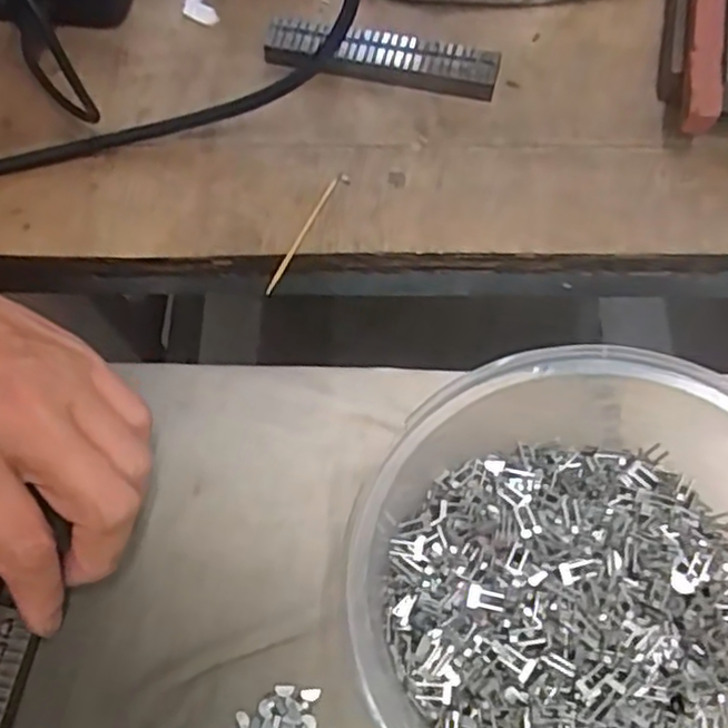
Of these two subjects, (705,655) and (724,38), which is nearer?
(705,655)

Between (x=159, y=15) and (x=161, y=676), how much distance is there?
28.3cm

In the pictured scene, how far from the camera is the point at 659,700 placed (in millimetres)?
214

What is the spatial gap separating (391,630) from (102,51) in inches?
10.93

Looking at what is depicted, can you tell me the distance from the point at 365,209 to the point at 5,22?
0.613 feet

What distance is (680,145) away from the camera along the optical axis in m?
0.318

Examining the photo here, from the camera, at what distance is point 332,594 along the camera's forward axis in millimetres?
262

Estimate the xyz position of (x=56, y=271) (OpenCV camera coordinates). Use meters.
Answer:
(-0.123, -0.035, 0.307)

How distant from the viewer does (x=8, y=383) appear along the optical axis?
229mm

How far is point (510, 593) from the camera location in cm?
21.5

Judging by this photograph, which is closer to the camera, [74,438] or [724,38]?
[74,438]

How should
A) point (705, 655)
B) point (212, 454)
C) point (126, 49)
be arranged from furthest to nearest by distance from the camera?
point (126, 49) > point (212, 454) > point (705, 655)

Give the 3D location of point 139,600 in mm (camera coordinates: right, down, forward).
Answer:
(-80, 85, 265)

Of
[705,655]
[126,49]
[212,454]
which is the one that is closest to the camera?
[705,655]

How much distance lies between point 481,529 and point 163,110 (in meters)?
0.218

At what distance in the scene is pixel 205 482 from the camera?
283 millimetres

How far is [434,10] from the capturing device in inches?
13.92

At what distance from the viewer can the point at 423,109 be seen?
330 millimetres

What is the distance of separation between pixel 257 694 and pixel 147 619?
0.047 m

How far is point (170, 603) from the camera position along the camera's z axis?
0.264 m

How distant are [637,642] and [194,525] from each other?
0.155 meters

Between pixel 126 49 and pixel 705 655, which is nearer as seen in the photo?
pixel 705 655

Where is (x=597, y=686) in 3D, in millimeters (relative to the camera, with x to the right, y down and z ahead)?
(65, 91, 208)
